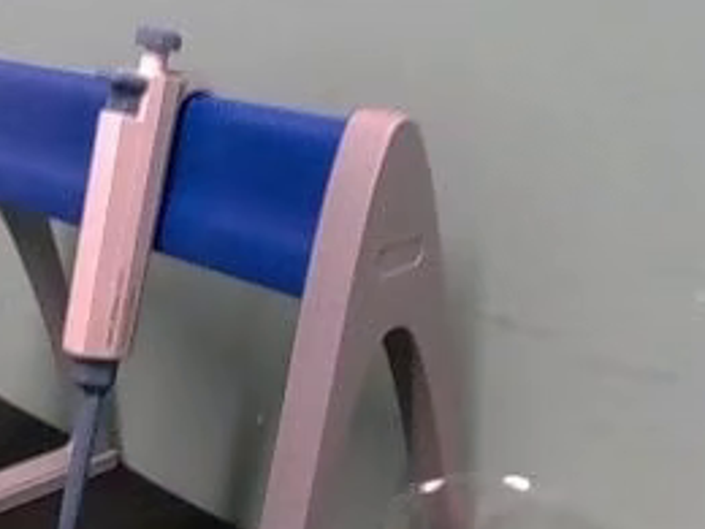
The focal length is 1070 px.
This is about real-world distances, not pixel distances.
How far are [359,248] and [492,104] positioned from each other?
0.115m

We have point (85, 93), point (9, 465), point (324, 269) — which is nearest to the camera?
point (324, 269)

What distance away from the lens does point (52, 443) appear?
717 mm

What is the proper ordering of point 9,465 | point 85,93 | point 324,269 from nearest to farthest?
point 324,269
point 85,93
point 9,465

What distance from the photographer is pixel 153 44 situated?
43.1 cm

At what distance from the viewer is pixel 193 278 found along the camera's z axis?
0.612 metres

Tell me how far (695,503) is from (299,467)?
16.3cm

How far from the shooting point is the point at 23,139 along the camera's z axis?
51.6cm

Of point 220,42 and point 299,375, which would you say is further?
point 220,42

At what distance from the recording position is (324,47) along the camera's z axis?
51.4cm

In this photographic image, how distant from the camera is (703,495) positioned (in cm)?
42.6

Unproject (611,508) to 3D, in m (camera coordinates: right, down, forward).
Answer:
(0.110, 0.105, 0.456)

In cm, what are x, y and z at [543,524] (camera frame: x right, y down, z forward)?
(8.0, 11.0, 44.7)

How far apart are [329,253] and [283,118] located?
0.065 meters

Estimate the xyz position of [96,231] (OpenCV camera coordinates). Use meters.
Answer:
(-0.105, -0.013, 0.433)

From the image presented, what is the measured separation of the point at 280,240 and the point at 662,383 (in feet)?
0.533

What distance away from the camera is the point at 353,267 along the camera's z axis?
1.248 ft

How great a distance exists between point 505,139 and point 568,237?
4.9 cm

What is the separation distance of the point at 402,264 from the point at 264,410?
0.221m

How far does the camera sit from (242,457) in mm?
615

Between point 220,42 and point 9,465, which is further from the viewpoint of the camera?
point 9,465

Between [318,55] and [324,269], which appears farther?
[318,55]

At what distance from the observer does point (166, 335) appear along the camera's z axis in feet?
2.097
